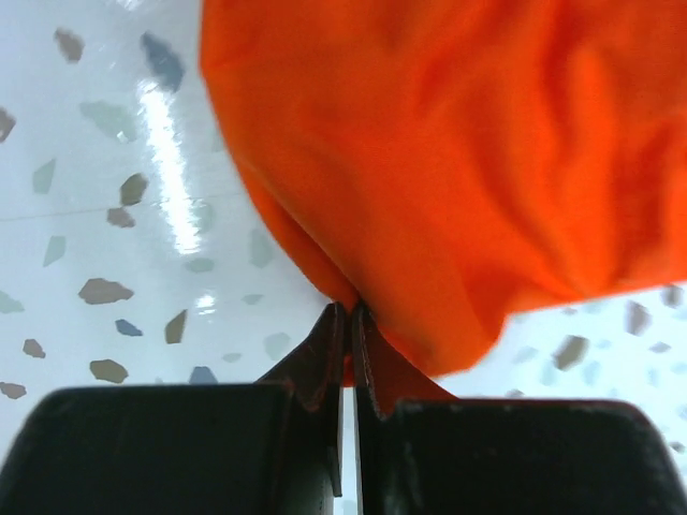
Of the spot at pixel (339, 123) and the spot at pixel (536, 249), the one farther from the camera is the spot at pixel (536, 249).
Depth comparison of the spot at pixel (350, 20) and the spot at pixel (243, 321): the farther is the spot at pixel (243, 321).
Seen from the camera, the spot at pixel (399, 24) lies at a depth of 14.1 cm.
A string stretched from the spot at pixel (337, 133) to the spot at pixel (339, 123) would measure 0.3 cm.
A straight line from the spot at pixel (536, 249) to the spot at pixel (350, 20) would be 11.4 cm long.
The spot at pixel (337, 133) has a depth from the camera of 14.9 cm.
